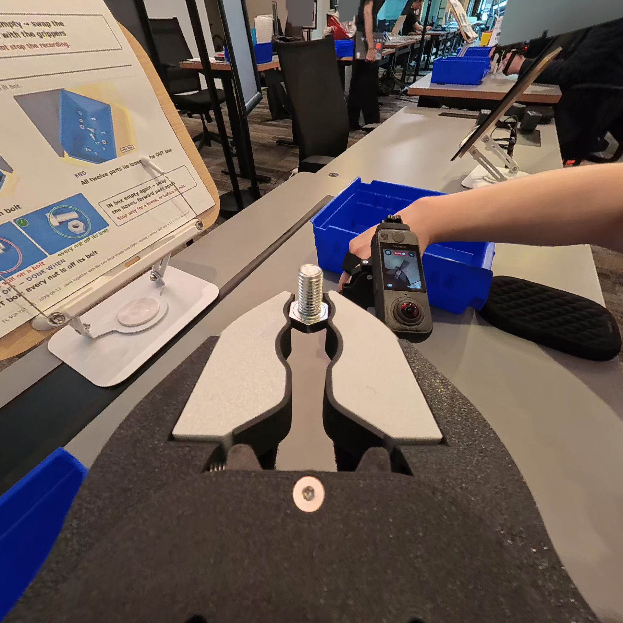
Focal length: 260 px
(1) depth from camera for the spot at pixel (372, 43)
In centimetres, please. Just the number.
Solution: 307.5
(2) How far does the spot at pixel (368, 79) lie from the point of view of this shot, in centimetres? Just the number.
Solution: 341.8
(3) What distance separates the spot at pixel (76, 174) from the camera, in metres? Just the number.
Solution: 0.264
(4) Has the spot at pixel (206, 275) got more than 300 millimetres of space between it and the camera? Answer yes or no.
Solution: Yes
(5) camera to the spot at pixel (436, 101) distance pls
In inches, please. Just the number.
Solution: 63.3
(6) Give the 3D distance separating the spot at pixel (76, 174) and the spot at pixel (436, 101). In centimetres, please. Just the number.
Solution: 203.6
